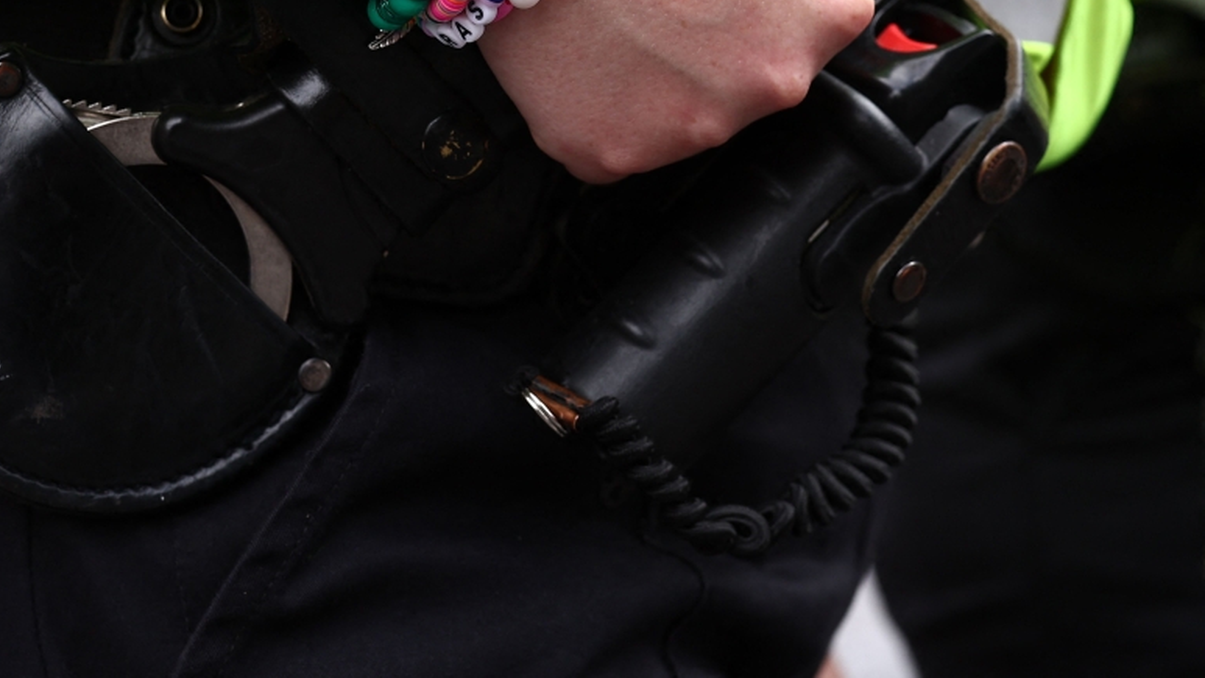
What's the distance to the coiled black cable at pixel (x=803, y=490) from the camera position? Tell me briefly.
16.9 in.

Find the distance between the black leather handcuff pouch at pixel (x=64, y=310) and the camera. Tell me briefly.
Around 15.5 in.

